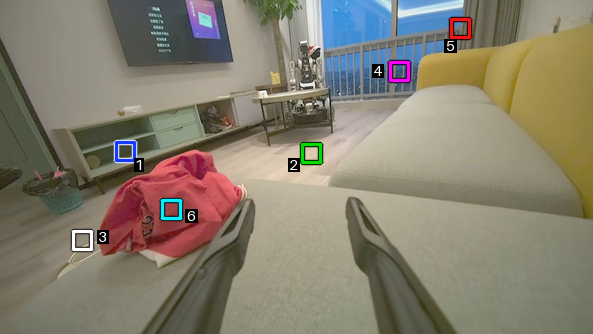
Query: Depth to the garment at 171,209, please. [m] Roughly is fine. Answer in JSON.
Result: {"answer_m": 0.3}
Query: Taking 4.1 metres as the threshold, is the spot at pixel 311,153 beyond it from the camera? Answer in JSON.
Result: {"answer": false}
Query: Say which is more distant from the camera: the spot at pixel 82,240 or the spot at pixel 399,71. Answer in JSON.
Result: {"answer": "spot at pixel 399,71"}
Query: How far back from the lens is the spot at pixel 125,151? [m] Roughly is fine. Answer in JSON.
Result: {"answer_m": 1.9}
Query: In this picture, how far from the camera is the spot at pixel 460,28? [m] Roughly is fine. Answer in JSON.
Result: {"answer_m": 2.4}
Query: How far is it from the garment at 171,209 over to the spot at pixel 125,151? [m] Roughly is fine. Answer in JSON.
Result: {"answer_m": 2.1}
